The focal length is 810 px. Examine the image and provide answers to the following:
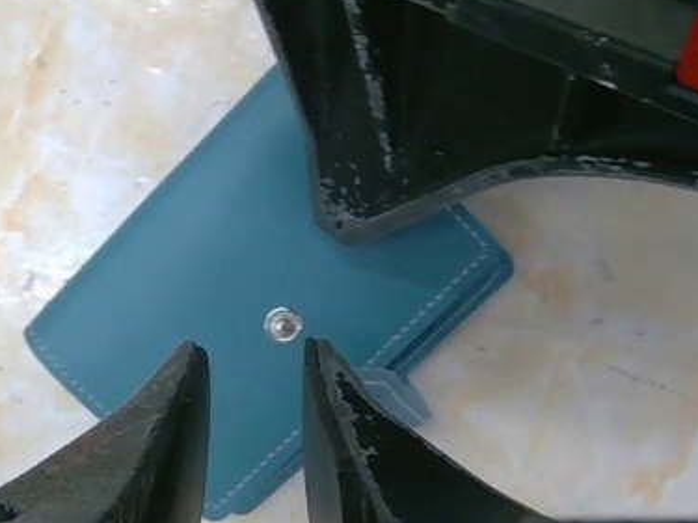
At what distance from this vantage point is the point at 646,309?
0.216 m

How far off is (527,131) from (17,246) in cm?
14.7

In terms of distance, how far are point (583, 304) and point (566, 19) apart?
137 mm

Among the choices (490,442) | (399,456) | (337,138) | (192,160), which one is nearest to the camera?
(399,456)

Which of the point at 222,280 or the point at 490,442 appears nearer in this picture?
the point at 222,280

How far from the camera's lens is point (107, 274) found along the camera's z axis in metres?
0.200

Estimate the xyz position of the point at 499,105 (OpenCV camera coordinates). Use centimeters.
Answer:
(2.4, -2.5, 13.0)

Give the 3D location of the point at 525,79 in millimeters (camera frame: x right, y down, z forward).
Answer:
(26, -27, 123)

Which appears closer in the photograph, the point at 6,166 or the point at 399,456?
the point at 399,456

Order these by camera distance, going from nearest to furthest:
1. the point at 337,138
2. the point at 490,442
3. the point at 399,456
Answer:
the point at 399,456 < the point at 337,138 < the point at 490,442

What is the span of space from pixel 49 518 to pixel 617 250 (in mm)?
173

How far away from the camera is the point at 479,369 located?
0.721 feet

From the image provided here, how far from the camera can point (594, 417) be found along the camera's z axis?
22.2 centimetres

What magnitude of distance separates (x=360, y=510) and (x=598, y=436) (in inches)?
6.23

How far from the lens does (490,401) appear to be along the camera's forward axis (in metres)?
0.221

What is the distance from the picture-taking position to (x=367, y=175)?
0.166 meters

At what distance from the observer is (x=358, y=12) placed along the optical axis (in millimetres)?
132

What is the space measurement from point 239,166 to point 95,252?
0.050 metres

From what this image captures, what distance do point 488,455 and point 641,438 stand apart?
0.133 feet

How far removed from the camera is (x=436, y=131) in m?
0.144

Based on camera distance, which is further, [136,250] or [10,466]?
[10,466]

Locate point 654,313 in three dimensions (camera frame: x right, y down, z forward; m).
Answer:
(0.078, 0.013, 0.216)

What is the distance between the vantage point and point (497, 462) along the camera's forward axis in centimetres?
22.5
